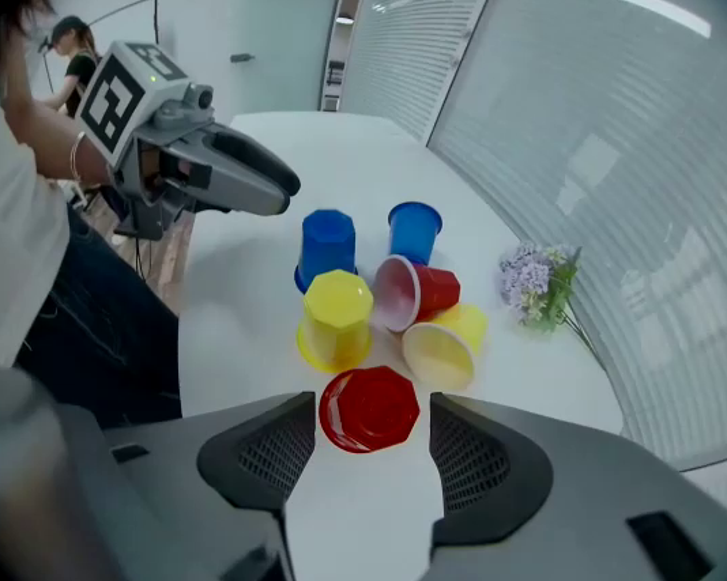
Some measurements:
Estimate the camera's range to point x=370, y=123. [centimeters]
Somewhere near 62.7cm.
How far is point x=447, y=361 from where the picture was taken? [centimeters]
16.0cm, roughly.
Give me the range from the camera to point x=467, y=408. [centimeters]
Roughly 6.7cm from the viewpoint.
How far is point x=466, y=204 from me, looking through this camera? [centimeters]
40.6cm.
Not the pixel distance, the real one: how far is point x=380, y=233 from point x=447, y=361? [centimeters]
Just about 20.9cm.
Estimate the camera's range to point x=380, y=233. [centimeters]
About 30.3cm from the camera.
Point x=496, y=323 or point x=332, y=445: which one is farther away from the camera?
The farther one is point x=496, y=323.
